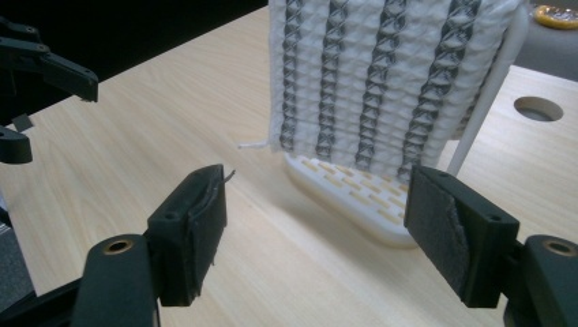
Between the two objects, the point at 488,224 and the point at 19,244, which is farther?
the point at 19,244

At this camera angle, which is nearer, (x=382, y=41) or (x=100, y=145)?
(x=382, y=41)

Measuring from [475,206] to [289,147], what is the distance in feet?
0.643

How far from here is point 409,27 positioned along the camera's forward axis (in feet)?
0.496

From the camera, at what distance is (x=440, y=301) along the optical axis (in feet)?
0.732

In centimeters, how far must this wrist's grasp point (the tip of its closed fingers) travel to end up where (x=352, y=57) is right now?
10.4

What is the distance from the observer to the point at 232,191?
31.4 cm

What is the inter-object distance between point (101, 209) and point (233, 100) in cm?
21.6

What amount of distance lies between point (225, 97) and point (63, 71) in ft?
0.741

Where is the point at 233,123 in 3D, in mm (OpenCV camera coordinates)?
(-72, -53, 391)

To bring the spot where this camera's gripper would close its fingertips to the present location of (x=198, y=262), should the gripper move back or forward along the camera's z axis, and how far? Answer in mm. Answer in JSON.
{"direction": "back", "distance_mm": 41}

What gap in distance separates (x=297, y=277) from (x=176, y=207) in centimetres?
19.8

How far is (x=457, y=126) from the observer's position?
175mm

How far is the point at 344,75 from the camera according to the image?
0.196 m

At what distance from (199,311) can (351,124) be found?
0.189m

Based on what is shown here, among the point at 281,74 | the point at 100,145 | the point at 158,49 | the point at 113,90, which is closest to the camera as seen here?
the point at 281,74

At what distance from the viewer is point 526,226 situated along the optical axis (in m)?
0.256

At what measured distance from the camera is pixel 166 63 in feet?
1.708

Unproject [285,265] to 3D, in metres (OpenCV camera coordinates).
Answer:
(-0.002, 0.087, 0.254)

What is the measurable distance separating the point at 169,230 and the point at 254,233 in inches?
8.63

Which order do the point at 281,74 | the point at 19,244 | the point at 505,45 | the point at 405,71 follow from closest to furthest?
the point at 505,45, the point at 405,71, the point at 281,74, the point at 19,244

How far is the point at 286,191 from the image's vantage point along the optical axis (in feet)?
1.008

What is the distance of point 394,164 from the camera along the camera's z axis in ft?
0.729

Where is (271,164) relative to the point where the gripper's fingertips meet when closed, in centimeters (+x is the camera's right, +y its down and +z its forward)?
(-2.7, -0.6, 22.3)

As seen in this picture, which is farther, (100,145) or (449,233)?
(100,145)

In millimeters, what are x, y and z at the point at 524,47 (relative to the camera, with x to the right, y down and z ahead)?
(1251, -618, 1562)

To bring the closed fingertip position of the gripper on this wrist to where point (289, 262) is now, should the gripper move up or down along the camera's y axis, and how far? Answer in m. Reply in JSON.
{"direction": "down", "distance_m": 0.079}
